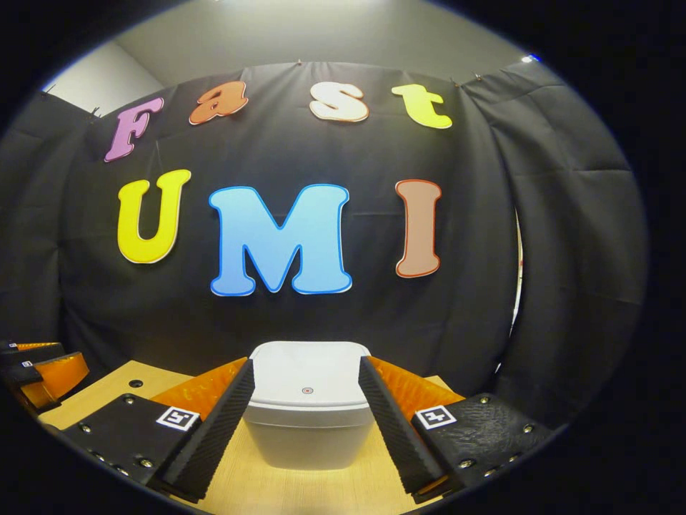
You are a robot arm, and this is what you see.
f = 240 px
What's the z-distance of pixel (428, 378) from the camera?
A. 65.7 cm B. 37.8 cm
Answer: A.
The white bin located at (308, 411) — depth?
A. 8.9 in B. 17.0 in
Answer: A.
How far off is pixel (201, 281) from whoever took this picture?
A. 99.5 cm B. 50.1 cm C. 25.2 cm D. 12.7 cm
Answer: B.
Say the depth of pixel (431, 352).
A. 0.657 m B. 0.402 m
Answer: A.
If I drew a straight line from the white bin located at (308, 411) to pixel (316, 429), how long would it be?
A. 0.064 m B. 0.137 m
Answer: A.
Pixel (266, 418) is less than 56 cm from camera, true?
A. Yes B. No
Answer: A.
